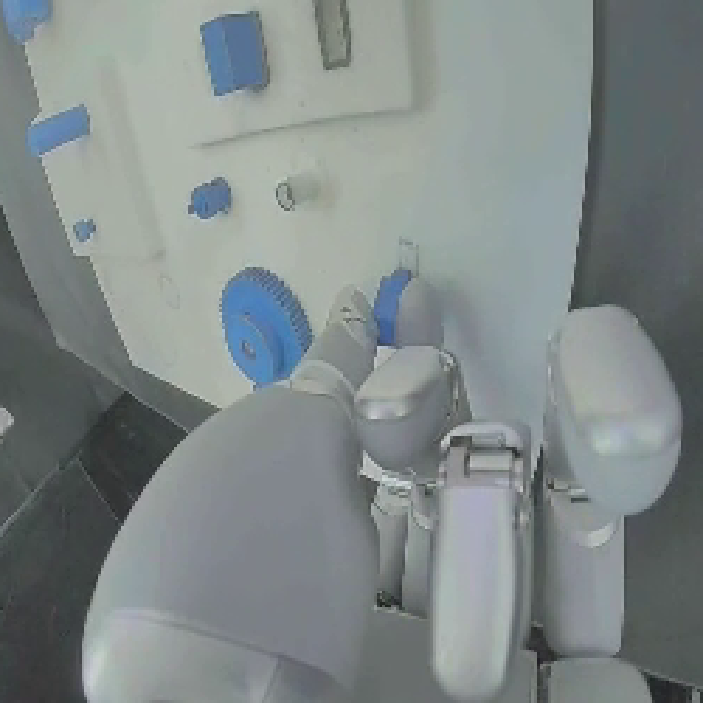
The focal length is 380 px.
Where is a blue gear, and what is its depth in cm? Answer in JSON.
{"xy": [265, 324], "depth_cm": 18.8}
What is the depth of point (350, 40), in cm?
10.0
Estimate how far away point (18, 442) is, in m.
0.905
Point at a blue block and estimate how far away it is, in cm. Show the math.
Pixel: (231, 46)
Endpoints: (227, 15), (241, 89)
Size in the image = √((241 − 227)² + (89 − 15)²) = 75 px
Actual size ≈ 2.2 cm
Distance from the camera = focal length × actual size ÷ size in the image = 380 × 2.2 ÷ 75 = 11.1 cm
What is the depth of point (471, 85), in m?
0.096
